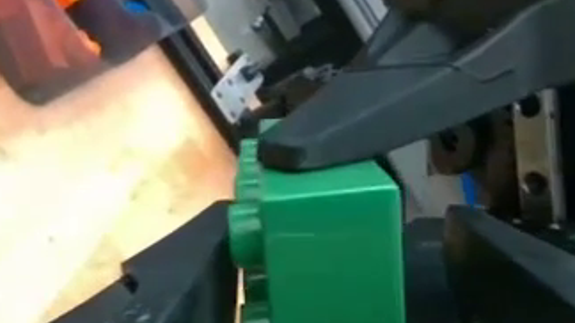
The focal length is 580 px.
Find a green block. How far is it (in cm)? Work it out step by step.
Pixel: (315, 220)
Endpoints: (243, 273), (401, 268)
Size in the image = √((401 − 243)² + (273 − 268)²) = 158 px
Actual size ≈ 2.4 cm
Depth = focal length × actual size ÷ size in the image = 580 × 2.4 ÷ 158 = 8.8 cm
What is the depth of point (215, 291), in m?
0.085
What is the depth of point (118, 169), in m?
0.529
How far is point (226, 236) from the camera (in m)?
0.090
